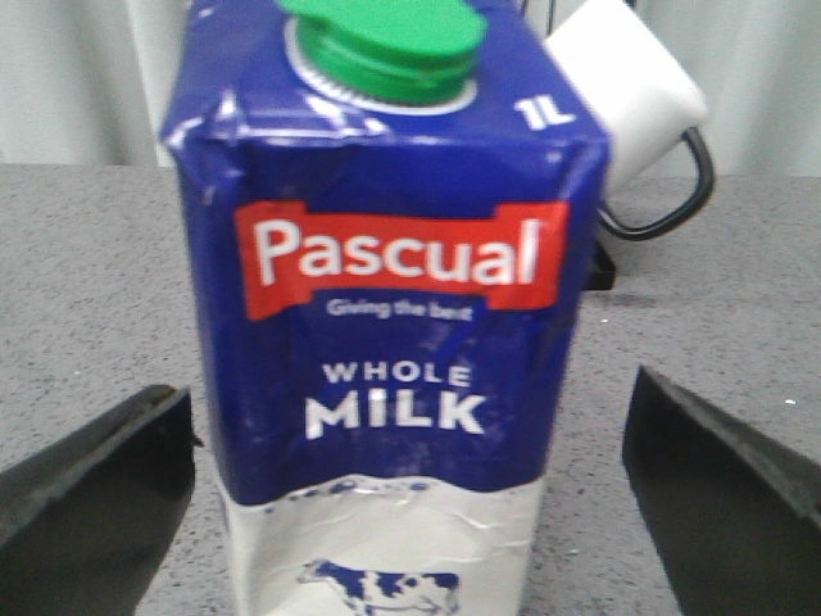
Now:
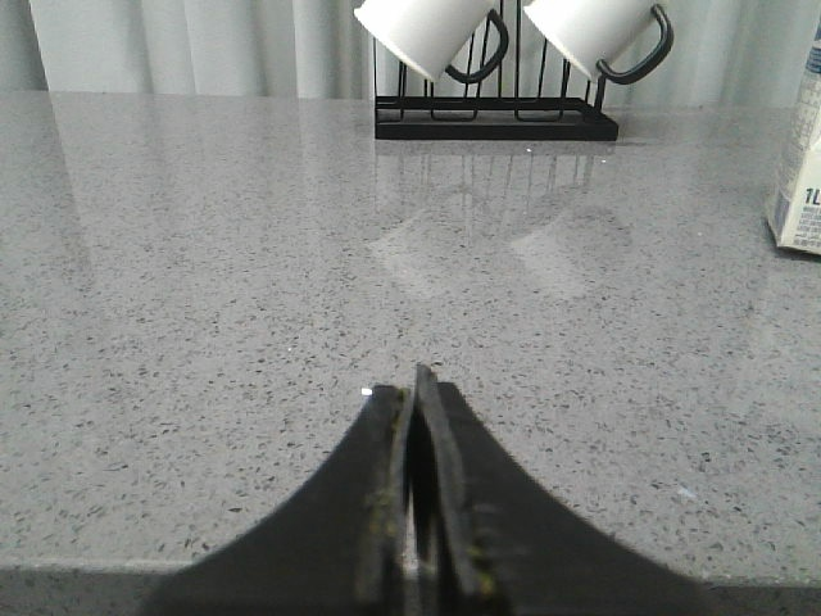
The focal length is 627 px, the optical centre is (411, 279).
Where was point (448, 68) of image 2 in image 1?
hidden
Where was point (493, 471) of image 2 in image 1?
on the gripper
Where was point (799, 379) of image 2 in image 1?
out of view
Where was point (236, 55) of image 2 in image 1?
[59, 111]
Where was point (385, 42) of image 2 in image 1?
hidden
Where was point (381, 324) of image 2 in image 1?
out of view
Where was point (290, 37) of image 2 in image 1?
[140, 81]
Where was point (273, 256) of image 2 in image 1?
out of view
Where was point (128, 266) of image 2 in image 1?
out of view
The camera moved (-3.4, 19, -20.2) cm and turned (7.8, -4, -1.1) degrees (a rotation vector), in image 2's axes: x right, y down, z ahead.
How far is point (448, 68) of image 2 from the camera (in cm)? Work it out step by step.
Match in image 1: hidden, so can't triangulate
Estimated depth ≈ 55.9 cm
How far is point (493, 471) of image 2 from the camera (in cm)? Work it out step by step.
Match in image 1: it moves with the camera, so can't triangulate
Estimated depth ≈ 8.4 cm
